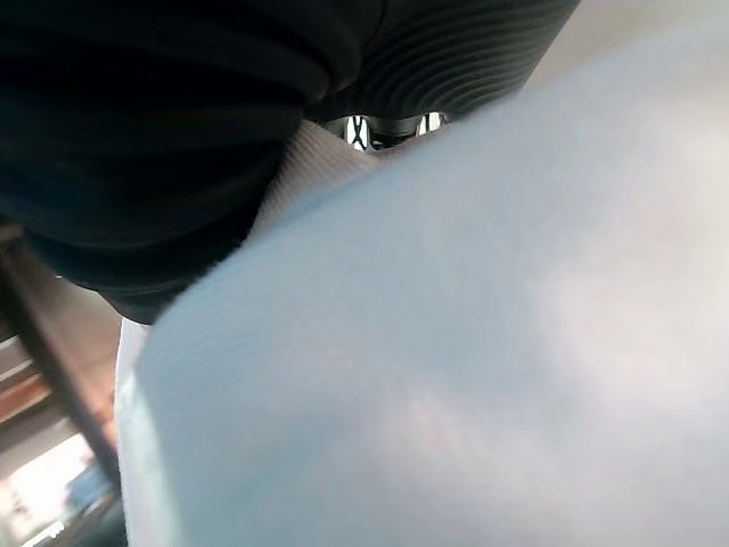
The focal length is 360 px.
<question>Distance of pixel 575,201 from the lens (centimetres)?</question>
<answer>7.2cm</answer>
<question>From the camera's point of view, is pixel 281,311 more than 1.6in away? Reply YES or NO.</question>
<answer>YES</answer>
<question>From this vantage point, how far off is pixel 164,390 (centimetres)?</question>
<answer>7.0cm</answer>
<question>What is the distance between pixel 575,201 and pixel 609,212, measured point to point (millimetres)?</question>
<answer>7mm</answer>
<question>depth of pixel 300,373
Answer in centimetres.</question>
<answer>6.0cm</answer>
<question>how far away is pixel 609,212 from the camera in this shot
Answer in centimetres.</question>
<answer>7.1cm</answer>
